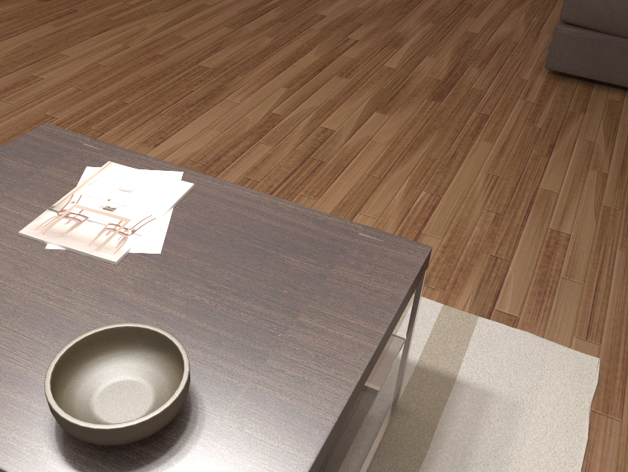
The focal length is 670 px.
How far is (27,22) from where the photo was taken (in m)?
3.93

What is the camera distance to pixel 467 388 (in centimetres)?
189

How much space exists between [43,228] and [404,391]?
104 centimetres

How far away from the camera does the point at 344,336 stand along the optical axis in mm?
1253

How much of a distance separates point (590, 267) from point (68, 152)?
1797 millimetres

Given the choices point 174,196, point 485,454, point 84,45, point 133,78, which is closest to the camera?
point 174,196

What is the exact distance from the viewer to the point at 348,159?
9.54ft

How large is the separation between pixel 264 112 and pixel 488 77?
136 centimetres

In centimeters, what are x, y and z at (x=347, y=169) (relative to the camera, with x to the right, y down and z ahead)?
(14, -28, 283)

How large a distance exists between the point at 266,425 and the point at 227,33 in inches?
131

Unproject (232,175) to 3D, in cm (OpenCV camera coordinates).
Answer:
(-33, -25, 274)

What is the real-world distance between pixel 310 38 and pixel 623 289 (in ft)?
8.10

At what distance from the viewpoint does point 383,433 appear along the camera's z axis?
1.74 metres

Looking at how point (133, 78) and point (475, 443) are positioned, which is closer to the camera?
point (475, 443)

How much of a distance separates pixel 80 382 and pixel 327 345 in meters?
0.43

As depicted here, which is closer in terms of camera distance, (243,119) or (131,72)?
(243,119)

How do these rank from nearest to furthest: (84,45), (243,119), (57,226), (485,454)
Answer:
(57,226), (485,454), (243,119), (84,45)

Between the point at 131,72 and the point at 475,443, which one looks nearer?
the point at 475,443

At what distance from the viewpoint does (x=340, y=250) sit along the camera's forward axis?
1467mm

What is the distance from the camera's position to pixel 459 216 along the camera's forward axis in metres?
2.61

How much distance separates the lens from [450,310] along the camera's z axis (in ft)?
7.06

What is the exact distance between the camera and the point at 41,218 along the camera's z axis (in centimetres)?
148

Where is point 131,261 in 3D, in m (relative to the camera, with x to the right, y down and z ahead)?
(-0.38, 0.05, 1.39)
